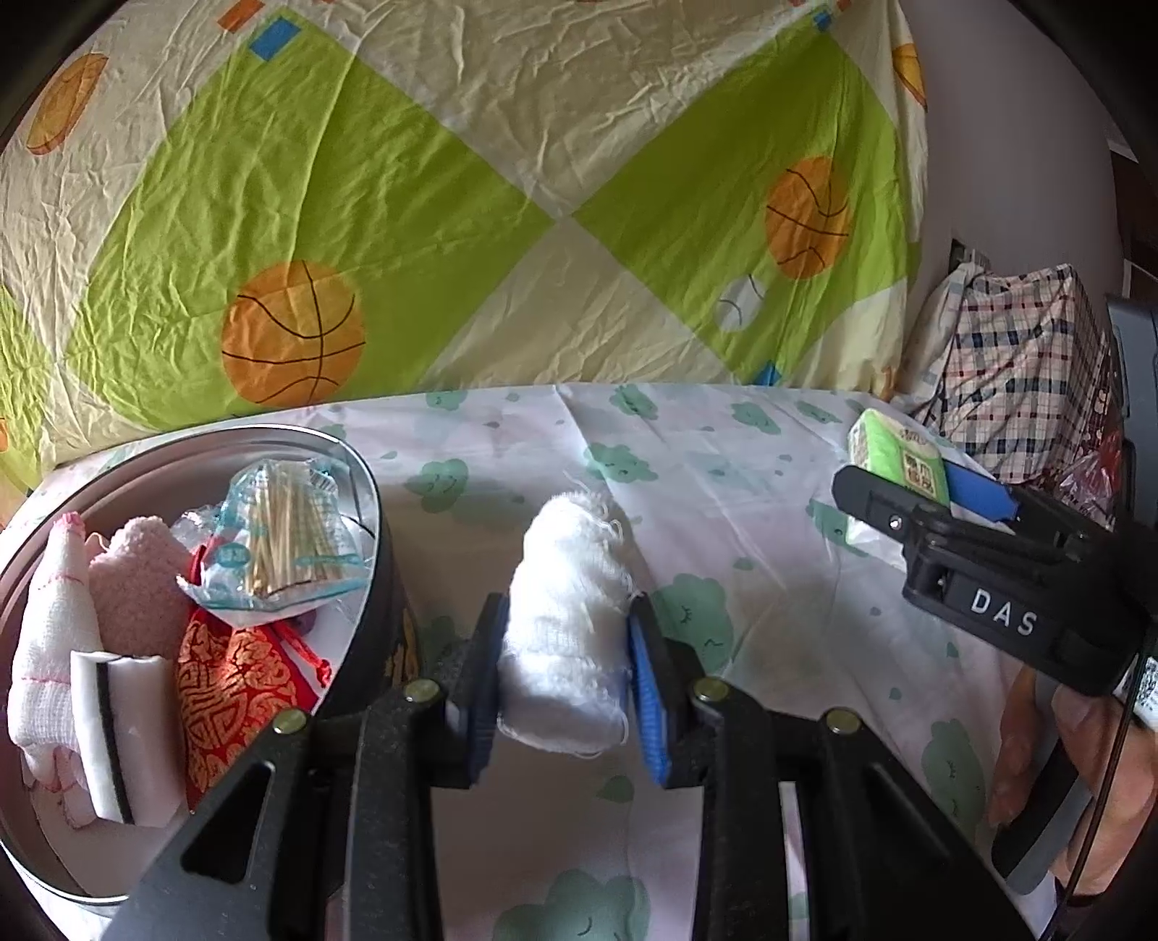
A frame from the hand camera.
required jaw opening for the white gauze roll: 1.1 in
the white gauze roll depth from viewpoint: 3.5 in
